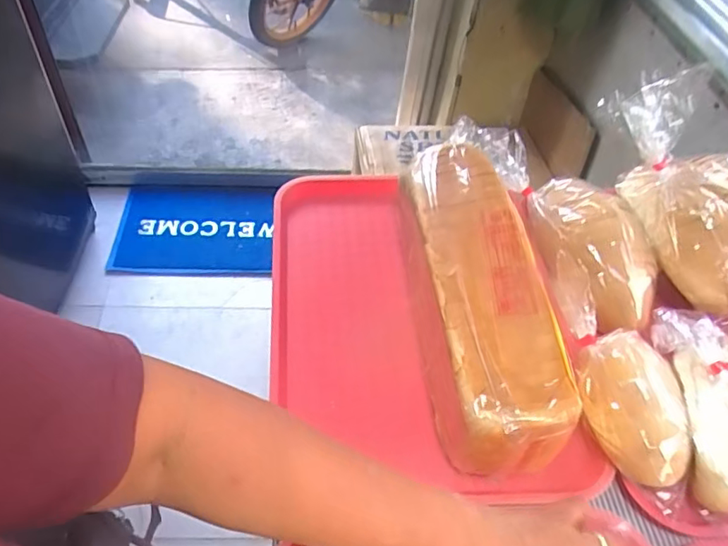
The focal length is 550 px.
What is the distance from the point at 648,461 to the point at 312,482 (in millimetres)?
294

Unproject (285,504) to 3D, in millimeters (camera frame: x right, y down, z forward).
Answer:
(-46, 135, 317)

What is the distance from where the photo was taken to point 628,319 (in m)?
0.566

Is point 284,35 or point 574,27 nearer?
point 574,27

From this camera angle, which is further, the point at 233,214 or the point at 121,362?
the point at 233,214

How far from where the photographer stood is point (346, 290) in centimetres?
63.2

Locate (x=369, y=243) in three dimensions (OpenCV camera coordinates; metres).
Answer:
(0.006, -0.036, 0.657)

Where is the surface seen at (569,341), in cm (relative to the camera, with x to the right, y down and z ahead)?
(19.3, 6.5, 54.0)

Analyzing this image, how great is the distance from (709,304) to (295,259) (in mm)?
431

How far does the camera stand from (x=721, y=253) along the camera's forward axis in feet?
1.798

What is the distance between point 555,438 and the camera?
43.5 centimetres

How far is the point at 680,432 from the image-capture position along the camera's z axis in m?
0.468

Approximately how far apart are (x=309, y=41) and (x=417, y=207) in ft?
6.978

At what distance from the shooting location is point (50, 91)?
5.148ft

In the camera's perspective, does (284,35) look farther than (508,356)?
Yes

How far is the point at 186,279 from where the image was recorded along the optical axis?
59.21 inches

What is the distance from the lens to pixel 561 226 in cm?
60.7

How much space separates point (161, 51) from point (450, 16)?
165.7 centimetres

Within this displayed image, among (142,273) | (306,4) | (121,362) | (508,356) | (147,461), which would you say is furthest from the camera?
(306,4)

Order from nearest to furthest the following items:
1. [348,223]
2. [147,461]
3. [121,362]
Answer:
[121,362] < [147,461] < [348,223]

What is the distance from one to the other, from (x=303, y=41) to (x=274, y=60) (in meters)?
0.157

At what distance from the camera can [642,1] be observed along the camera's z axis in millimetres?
923

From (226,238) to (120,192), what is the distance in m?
0.397
